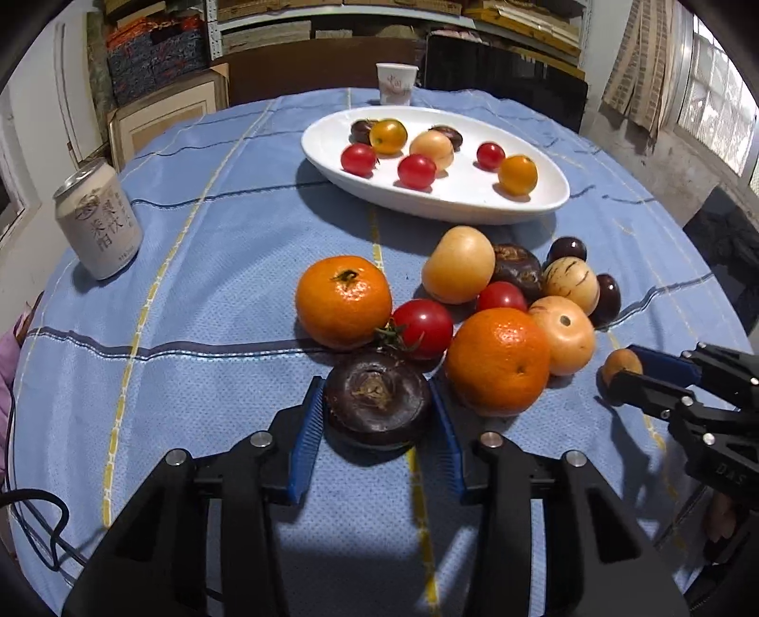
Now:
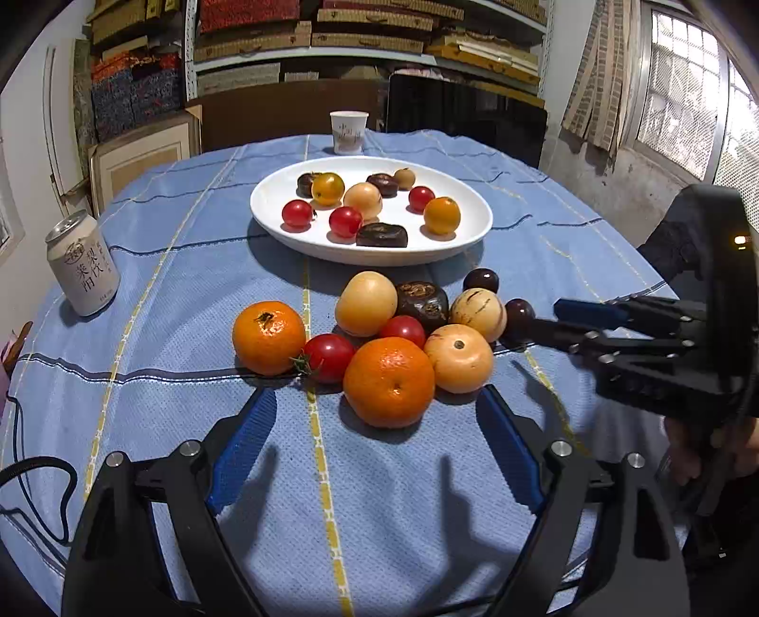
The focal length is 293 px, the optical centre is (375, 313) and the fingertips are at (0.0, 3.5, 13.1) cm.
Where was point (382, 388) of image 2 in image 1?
[505, 372]
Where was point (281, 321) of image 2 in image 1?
[366, 282]
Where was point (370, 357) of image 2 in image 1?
[491, 333]
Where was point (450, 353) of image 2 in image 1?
[557, 330]
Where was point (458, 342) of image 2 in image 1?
[564, 317]
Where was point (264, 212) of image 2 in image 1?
[321, 156]
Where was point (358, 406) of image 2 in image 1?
[467, 391]
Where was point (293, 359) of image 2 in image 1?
[380, 331]
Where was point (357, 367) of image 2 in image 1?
[474, 344]
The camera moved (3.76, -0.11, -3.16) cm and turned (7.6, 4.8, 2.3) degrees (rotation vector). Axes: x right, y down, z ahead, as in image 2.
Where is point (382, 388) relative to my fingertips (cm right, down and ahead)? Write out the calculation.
Same point in image 1: (505, 372)
Lens distortion: too large to triangulate
Depth by eye ≈ 13.0 cm
Right of the camera = (x - centre x) · depth / focal length = (382 - 375) · 13.0 / 293 = 0.3 cm
Down from the camera = (y - centre y) · depth / focal length = (388 - 313) · 13.0 / 293 = 3.3 cm
Offset = (right, down, depth) - fingertips = (0.3, 3.3, 13.0) - (0.0, 3.5, 13.1) = (0.3, -0.2, -0.1) cm
Is that point where the fingertips would close? yes
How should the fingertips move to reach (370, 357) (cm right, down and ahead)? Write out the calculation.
Same point in image 1: (491, 333)
Lens distortion: small
Corrected for the turn = (491, 333) rotated by (-7.6, -4.8, -2.3) degrees = (467, 367)
Disparity in x = 467 - 370 = 97 px
Pixels from centre = 467 - 375 = 92 px
Depth = (focal length · move right - pixels from centre · move ahead) / disparity = (293 · 3.76 - 92 · (-3.16)) / 97 = (1101.68 - (-290.72)) / 97 = 1392.4 / 97 = 14.4 cm
Right of the camera = (x - centre x) · depth / focal length = (370 - 375) · 14.4 / 293 = -0.2 cm
Down from the camera = (y - centre y) · depth / focal length = (357 - 313) · 14.4 / 293 = 2.2 cm
Offset = (right, down, depth) - fingertips = (-0.2, 2.2, 14.4) - (0.0, 3.5, 13.1) = (-0.2, -1.3, 1.3) cm
Is that point where the fingertips would close? no
